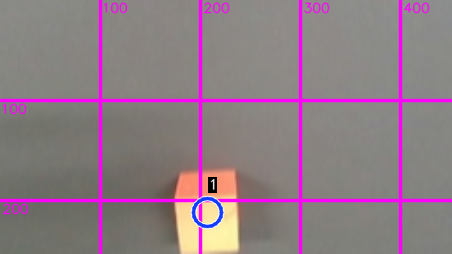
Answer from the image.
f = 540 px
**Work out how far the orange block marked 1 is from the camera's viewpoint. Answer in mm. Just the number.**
545

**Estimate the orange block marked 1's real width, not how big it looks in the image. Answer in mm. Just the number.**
63

